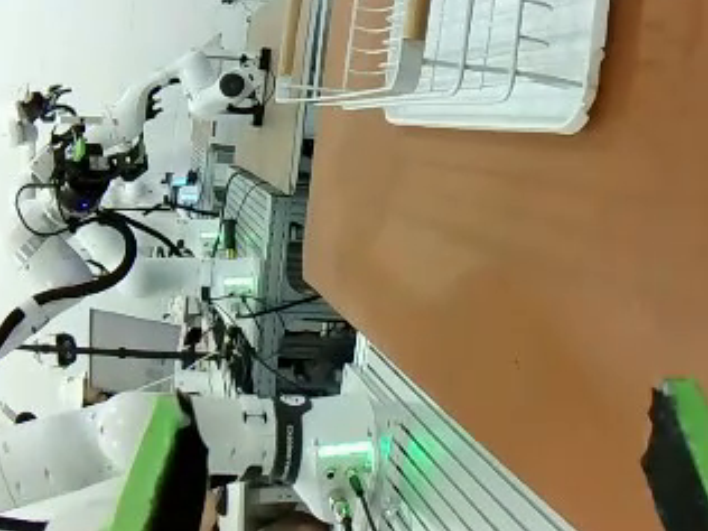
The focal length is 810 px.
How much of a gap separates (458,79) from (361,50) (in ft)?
1.20

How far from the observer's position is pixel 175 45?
5260 mm

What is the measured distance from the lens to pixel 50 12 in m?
4.98

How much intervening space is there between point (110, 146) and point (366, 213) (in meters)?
0.50

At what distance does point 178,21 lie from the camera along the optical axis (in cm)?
523.6

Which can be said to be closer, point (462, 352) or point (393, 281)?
point (462, 352)

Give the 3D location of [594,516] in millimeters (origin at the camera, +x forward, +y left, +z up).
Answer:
(487, -150, -162)

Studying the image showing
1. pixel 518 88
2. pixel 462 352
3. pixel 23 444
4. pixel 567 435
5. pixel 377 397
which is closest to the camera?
pixel 567 435

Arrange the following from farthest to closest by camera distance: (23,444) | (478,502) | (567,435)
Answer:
(23,444), (478,502), (567,435)

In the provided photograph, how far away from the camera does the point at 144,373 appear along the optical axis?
10.124 ft

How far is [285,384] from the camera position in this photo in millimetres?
2262

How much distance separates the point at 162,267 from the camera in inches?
86.62

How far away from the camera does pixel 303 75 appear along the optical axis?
6.853ft

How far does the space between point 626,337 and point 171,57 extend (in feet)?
17.05

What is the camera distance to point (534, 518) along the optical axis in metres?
0.72

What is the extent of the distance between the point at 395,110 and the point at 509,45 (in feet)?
0.89

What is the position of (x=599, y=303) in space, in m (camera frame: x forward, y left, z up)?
(0.504, -0.156, -0.026)

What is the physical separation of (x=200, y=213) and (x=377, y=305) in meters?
3.17

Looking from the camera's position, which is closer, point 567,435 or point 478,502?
point 567,435

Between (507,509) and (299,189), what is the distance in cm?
150.3

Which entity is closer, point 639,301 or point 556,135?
point 639,301

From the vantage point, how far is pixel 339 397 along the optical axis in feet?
3.88

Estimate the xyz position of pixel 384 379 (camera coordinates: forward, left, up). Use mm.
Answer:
(1142, -41, -162)
